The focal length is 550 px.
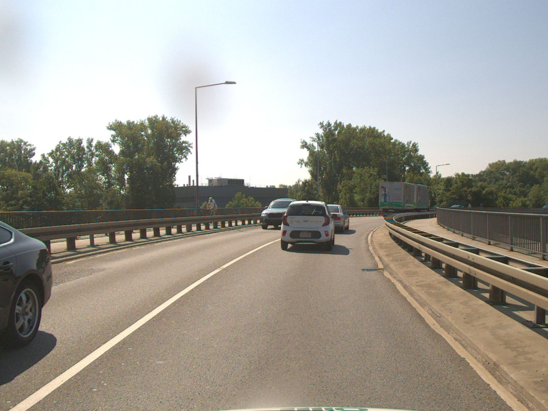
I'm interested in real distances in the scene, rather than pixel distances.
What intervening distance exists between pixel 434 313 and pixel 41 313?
15.5ft

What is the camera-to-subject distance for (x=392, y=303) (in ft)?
26.1

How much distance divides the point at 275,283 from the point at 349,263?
13.4ft

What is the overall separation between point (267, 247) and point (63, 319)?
35.8 ft

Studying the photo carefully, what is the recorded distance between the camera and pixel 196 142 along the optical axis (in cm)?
3554

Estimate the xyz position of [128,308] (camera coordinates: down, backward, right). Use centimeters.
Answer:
(131, -748, -195)

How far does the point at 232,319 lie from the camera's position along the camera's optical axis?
6.85 metres

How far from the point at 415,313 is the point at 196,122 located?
98.2 ft

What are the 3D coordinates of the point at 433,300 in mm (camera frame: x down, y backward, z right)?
(1314, -7972, 2315)

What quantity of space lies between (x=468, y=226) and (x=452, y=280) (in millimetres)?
12192

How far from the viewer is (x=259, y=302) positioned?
797cm

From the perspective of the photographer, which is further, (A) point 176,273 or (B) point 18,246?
(A) point 176,273

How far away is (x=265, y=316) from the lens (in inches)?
277

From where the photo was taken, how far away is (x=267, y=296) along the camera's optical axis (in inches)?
336

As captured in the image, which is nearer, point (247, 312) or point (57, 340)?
point (57, 340)

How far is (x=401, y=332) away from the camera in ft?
20.7

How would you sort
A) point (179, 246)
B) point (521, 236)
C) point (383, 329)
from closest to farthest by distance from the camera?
point (383, 329) < point (521, 236) < point (179, 246)

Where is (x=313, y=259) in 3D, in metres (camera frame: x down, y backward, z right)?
(1.28, -13.73, 0.97)

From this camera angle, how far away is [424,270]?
10.8 meters

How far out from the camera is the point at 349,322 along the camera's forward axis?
22.0 feet

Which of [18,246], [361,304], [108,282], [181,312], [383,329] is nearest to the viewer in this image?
[18,246]

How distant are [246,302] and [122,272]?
3.88 m
